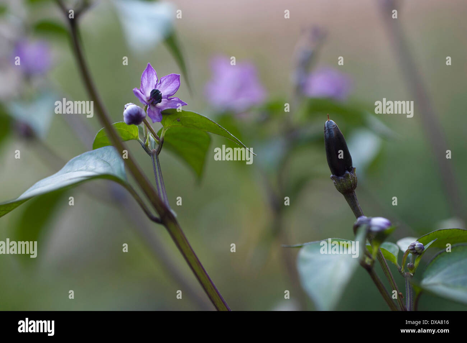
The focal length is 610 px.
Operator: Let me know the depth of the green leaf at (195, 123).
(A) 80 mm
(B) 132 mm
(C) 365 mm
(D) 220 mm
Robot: D
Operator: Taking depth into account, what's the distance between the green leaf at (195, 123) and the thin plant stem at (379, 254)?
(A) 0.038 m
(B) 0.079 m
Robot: B
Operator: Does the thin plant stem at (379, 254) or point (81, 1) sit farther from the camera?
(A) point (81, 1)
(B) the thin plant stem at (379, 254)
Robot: A
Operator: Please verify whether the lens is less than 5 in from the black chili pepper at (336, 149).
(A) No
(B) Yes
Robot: A
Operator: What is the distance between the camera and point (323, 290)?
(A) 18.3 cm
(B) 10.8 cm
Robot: A
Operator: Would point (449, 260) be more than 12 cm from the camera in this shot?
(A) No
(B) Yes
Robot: B
